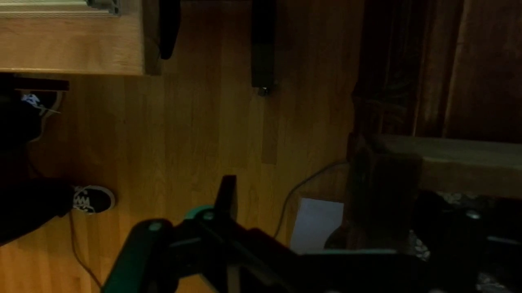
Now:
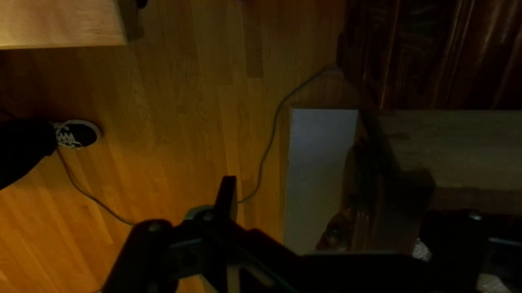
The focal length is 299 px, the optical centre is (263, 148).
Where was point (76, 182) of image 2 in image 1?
[76, 250]
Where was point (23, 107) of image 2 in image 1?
[53, 169]
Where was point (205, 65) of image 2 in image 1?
[224, 148]
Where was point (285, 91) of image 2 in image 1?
[296, 180]
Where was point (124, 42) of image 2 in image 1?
[141, 73]
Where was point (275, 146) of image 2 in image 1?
[282, 236]
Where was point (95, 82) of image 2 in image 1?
[123, 153]
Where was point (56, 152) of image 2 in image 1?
[68, 215]
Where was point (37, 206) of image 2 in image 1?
[30, 271]
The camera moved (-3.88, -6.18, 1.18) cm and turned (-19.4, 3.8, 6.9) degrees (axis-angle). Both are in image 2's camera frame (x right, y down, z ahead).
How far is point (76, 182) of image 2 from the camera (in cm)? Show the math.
In image 1: (76, 250)
Lens distortion: small
Corrected for the turn = (76, 250) rotated by (19.4, -3.8, -6.9) degrees = (69, 169)
Parallax in y = 169 − 182 = -13 px
Pixels from centre = 169 − 148 = 21 px
Depth = (focal length × move down − pixels from centre × move ahead) ÷ parallax = (299 × (-6.18) − 21 × 1.18) ÷ (-13) = (-1847.82 − 24.78) ÷ (-13) = -1872.6 ÷ (-13) = 144.0 cm
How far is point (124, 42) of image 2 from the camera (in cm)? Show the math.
In image 1: (141, 73)
Lens distortion: small
Corrected for the turn = (141, 73) rotated by (19.4, -3.8, -6.9) degrees = (79, -34)
Parallax in y = -34 − 42 = -76 px
Pixels from centre = -34 − 148 = -182 px
Depth = (focal length × move down − pixels from centre × move ahead) ÷ parallax = (299 × (-6.18) − (-182) × 1.18) ÷ (-76) = (-1847.82 − (-214.76)) ÷ (-76) = -1633.06 ÷ (-76) = 21.5 cm
